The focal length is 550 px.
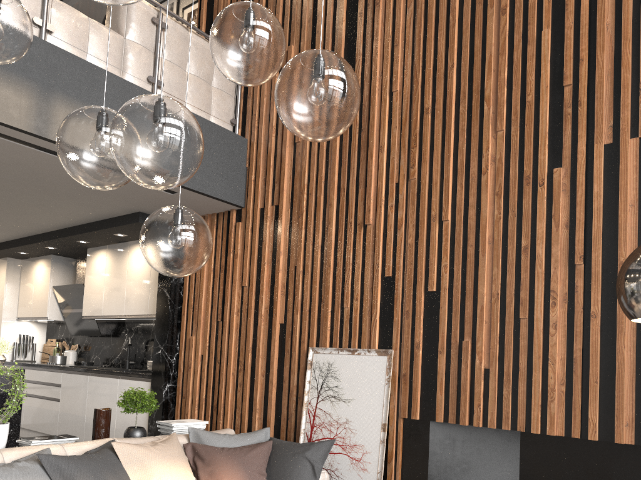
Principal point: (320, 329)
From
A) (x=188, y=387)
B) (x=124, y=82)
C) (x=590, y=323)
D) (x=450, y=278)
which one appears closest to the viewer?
(x=590, y=323)

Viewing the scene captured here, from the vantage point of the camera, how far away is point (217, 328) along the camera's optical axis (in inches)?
190

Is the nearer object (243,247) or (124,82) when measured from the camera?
(124,82)

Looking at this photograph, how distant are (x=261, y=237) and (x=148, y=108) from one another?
10.7 ft

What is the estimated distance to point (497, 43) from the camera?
3425 mm

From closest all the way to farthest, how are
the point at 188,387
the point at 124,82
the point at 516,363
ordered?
1. the point at 516,363
2. the point at 124,82
3. the point at 188,387

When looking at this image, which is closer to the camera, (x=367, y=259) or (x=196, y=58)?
(x=367, y=259)

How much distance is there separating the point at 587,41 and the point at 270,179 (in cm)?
244

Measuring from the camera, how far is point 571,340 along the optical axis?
3031 millimetres

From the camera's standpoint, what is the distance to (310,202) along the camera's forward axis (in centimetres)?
425

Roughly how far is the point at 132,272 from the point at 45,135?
99.8 inches

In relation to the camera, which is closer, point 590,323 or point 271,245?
point 590,323

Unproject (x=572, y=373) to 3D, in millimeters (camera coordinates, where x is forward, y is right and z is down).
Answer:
(3014, 1386, 244)

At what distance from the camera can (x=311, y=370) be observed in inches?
161

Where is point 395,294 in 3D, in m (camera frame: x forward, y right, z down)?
(3.73, 0.51, -0.24)

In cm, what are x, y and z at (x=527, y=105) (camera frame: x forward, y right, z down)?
(327, 123, -134)

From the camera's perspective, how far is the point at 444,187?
3.54 meters

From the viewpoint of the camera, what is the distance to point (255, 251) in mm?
4582

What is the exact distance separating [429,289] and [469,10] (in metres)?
1.83

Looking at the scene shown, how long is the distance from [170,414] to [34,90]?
2.86 metres

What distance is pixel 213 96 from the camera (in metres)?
4.55

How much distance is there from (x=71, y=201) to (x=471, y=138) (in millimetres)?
3423

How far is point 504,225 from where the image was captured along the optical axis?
331cm
